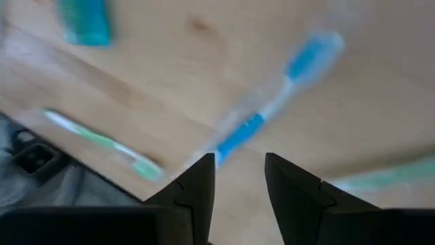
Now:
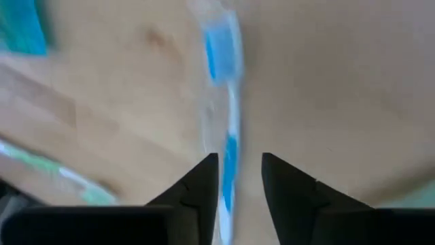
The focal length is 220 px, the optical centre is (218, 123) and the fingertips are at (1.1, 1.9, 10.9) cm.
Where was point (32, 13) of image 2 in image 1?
[97, 11]
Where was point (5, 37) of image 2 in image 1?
[75, 29]
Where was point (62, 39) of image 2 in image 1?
[120, 32]
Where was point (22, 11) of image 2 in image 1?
[89, 9]
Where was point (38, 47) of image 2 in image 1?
[102, 39]
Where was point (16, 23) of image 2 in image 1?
[84, 19]
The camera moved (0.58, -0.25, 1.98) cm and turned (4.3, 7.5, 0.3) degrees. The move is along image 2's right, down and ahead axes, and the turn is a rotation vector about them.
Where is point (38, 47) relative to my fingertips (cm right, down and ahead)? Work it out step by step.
In image 1: (102, 39)
Lens distortion: small
With the camera's turn undone = (102, 39) rotated by (-4.3, -7.5, -0.3) degrees = (66, 52)
Parallax in x = 66 - 38 = 28 px
Pixels from centre = 66 - 218 = -152 px
Depth = (focal length * move right - pixels from centre * move ahead) / parallax = (220 * 0.58 - (-152) * 1.98) / 28 = (127.6 - (-300.96)) / 28 = 428.56 / 28 = 15.3 cm
Right of the camera: about -12.7 cm
Down from the camera: about -5.4 cm
Offset = (right, down, depth) - fingertips = (-12.7, -5.4, 15.3) - (1.1, 1.9, 10.9) = (-13.8, -7.3, 4.4) cm
Between the fingers? no
